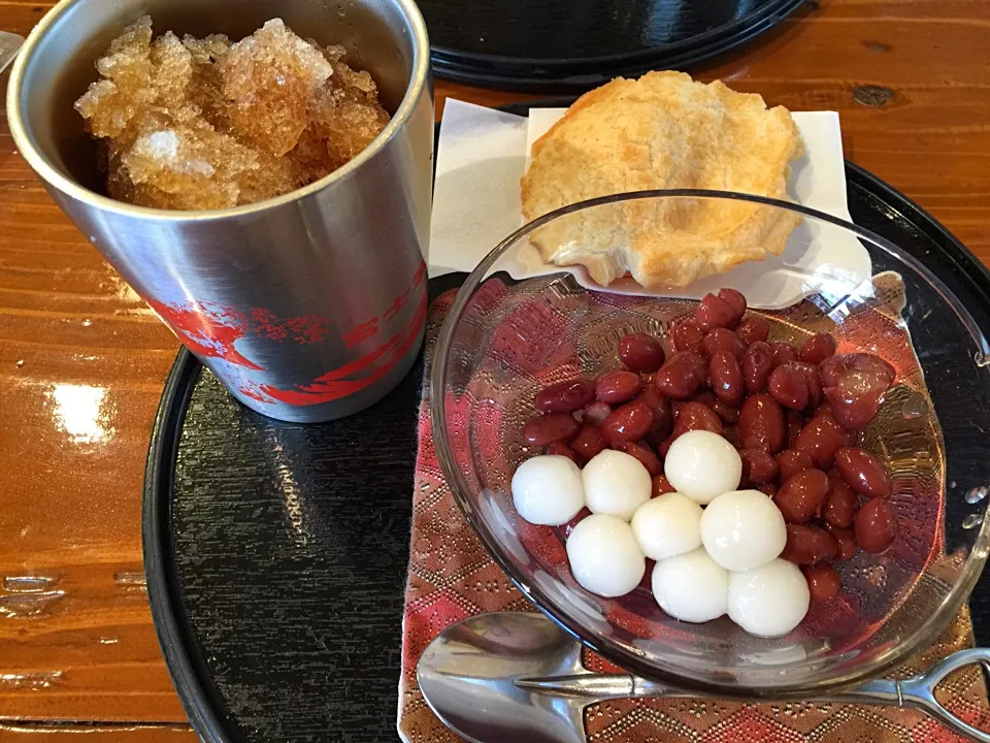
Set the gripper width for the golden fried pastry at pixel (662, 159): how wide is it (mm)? Somewhere near 86 millimeters.
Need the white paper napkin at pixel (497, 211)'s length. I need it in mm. I make the white paper napkin at pixel (497, 211) about 133 millimeters.
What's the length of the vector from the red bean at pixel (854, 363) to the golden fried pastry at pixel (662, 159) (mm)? 84 millimeters
